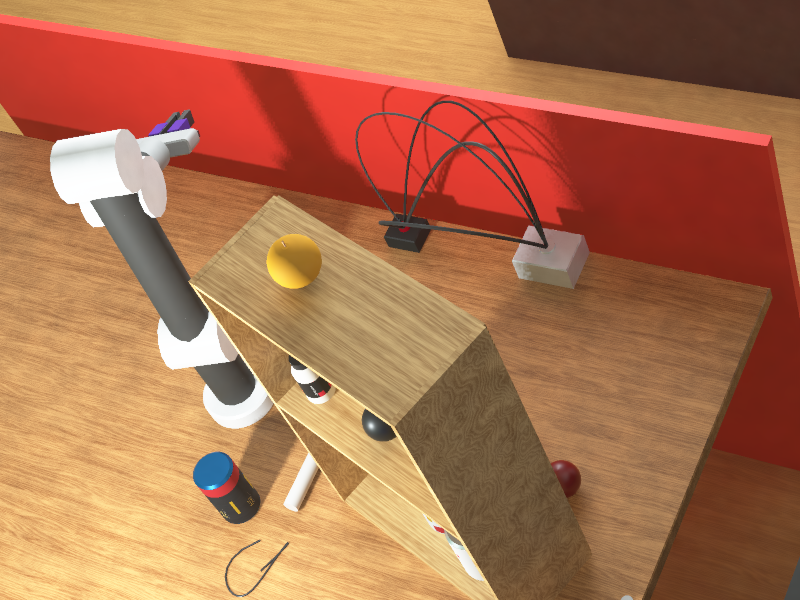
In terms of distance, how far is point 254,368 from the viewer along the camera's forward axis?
216.8 centimetres

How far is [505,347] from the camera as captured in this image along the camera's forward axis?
8.352ft

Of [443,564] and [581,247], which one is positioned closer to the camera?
[443,564]

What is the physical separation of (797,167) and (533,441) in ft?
5.46

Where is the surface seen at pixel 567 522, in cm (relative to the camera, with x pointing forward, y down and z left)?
(219.5, 30.5, -23.0)

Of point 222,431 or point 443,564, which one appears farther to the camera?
point 222,431

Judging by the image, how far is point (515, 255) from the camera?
2.58 meters

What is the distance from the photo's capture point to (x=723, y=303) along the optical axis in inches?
97.19

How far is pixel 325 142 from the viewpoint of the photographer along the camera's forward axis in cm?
280.9

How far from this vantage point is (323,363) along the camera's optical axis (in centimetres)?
187.6

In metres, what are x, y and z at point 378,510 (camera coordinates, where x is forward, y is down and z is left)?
(2.433, 0.320, 0.033)

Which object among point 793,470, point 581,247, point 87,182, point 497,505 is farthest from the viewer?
point 793,470

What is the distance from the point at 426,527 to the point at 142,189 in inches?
25.68

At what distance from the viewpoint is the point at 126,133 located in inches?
87.77

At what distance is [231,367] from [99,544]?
35.9cm

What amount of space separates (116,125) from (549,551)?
4.500 feet

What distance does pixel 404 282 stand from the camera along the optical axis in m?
1.91

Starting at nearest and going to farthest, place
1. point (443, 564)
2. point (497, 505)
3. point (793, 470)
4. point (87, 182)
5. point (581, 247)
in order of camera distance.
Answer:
point (497, 505)
point (87, 182)
point (443, 564)
point (581, 247)
point (793, 470)

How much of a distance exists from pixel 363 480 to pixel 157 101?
0.90 meters

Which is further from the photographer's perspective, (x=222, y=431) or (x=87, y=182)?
(x=222, y=431)

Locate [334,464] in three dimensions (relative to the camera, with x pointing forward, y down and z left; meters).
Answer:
(2.400, 0.247, 0.098)

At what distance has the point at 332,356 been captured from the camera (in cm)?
187.8

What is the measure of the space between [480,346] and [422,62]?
225.5 cm
